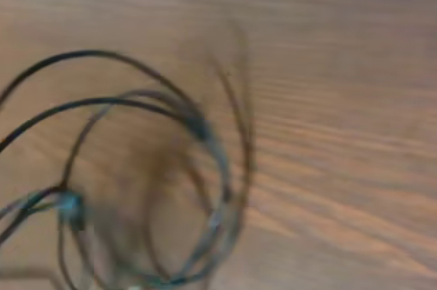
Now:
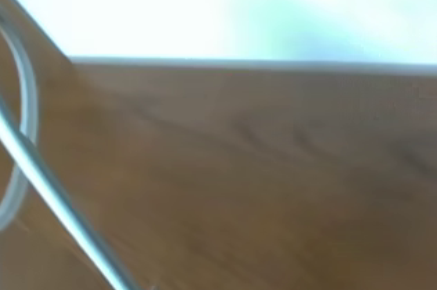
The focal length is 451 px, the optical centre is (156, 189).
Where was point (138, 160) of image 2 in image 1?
[4, 27]
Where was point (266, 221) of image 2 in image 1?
[122, 58]
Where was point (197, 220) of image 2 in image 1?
[62, 72]
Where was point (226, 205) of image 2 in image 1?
[86, 51]
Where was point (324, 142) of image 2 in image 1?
out of view
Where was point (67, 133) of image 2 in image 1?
out of view
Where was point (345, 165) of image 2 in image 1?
out of view
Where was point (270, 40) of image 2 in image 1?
out of view
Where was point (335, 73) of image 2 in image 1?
out of view
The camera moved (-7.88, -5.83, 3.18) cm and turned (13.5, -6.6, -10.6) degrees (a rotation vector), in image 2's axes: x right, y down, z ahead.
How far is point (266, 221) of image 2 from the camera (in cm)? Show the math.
Same point in image 1: (122, 58)
Lens distortion: small
With the camera's turn undone = (122, 58) rotated by (-13.5, 6.6, 10.6) degrees = (188, 168)
Disparity in x = 188 − 266 = -78 px
Pixels from centre = 188 − 156 = 32 px
Depth = (focal length × move right − pixels from centre × move ahead) / disparity = (451 × (-7.88) − 32 × 3.18) / (-78) = (-3553.88 − 101.76) / (-78) = -3655.64 / (-78) = 46.9 cm
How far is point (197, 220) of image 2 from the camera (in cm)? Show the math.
Same point in image 1: (62, 72)
Lens distortion: small
With the camera's turn undone = (62, 72) rotated by (-13.5, 6.6, 10.6) degrees = (130, 171)
Disparity in x = 130 − 197 = -67 px
Pixels from centre = 130 − 156 = -26 px
Depth = (focal length × move right − pixels from centre × move ahead) / disparity = (451 × (-7.88) − (-26) × 3.18) / (-67) = (-3553.88 − (-82.68)) / (-67) = -3471.2 / (-67) = 51.8 cm
